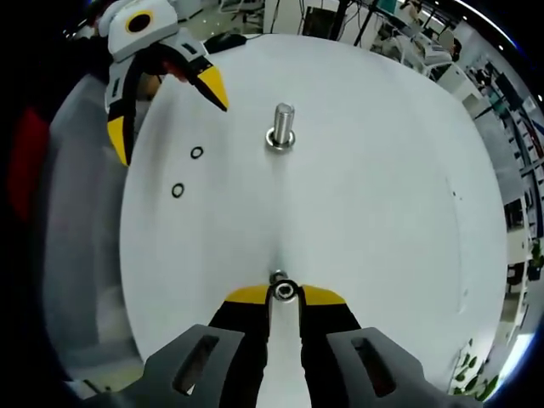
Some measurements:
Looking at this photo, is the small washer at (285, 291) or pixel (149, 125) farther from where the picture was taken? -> Pixel (149, 125)
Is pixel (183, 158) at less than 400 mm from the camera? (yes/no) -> Yes
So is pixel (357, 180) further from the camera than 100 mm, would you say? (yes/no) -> Yes
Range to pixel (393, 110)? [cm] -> 27.0 cm
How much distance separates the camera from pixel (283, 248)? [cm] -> 19.1 cm
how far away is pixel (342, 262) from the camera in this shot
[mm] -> 192 mm
